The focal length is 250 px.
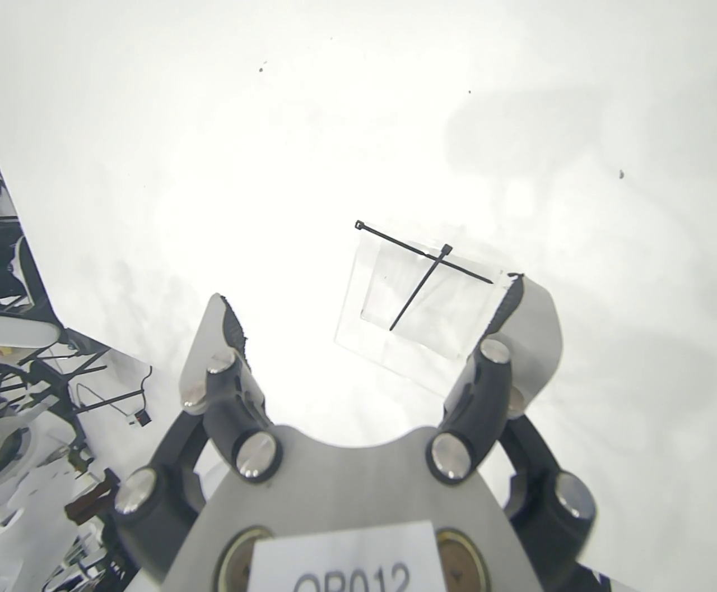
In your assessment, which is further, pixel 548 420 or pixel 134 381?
pixel 134 381

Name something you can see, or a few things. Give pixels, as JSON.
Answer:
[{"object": "small clear plastic box", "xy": [392, 331]}]

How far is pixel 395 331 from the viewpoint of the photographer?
8.38 inches

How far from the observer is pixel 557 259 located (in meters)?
0.152

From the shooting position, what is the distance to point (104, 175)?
29.8 centimetres

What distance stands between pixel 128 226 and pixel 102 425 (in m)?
3.184

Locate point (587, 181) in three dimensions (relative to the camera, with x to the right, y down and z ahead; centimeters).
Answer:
(11.6, -5.2, 13.7)

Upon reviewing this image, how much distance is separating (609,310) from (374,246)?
0.156 m

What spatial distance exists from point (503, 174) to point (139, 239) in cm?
40.9

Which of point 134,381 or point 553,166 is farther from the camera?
point 134,381

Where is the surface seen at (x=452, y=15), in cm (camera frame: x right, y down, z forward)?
(4.2, -14.4, 13.8)

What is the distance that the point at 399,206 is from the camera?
0.181 metres

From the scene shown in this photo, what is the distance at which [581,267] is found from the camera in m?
0.149

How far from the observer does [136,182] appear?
0.280 metres

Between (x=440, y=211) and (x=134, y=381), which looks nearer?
(x=440, y=211)

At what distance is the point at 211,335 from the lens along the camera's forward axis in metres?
0.091

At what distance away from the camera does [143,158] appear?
0.264m

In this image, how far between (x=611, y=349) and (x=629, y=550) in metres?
0.169
